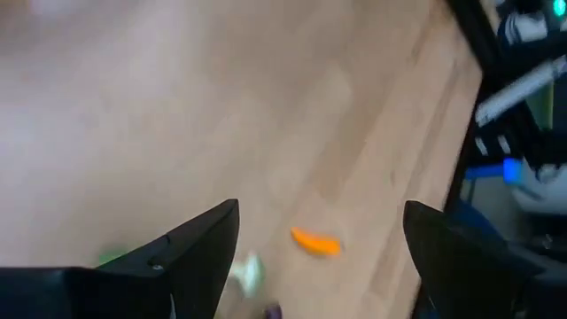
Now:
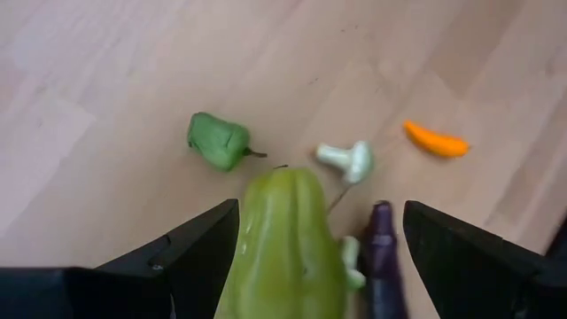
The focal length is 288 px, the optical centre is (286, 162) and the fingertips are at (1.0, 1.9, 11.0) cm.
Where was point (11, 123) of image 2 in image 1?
out of view
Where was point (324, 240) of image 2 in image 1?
out of view
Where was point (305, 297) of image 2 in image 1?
out of view
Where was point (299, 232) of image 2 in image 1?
out of view
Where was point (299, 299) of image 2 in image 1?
out of view
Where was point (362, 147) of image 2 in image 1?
[254, 261]
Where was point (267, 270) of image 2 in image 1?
out of view
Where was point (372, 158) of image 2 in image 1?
[263, 269]
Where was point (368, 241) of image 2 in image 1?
out of view
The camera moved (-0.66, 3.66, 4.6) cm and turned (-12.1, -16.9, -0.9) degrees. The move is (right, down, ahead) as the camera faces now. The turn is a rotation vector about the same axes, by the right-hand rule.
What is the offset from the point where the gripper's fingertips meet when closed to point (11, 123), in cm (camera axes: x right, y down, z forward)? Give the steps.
Same point in image 1: out of view, so can't triangulate
Estimated depth ≈ 13.5 cm
Right of the camera = (x - centre x) * depth / focal length = (11 - 286) * 13.5 / 288 = -12.9 cm
Down from the camera = (y - centre y) * depth / focal length = (123 - 162) * 13.5 / 288 = -1.8 cm
Offset = (right, down, depth) - fingertips = (-12.9, -1.8, 13.5) - (1.0, 1.9, 11.0) = (-13.9, -3.7, 2.5) cm
Would closing now pinch that exact spot? no
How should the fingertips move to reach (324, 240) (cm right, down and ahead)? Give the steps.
Same point in image 1: out of view, so can't triangulate
Estimated depth ≈ 14.6 cm
Right of the camera = (x - centre x) * depth / focal length = (324 - 286) * 14.6 / 288 = 1.9 cm
Down from the camera = (y - centre y) * depth / focal length = (240 - 162) * 14.6 / 288 = 4.0 cm
Offset = (right, down, depth) - fingertips = (1.9, 4.0, 14.6) - (1.0, 1.9, 11.0) = (0.9, 2.1, 3.6) cm
Would closing now pinch that exact spot? no
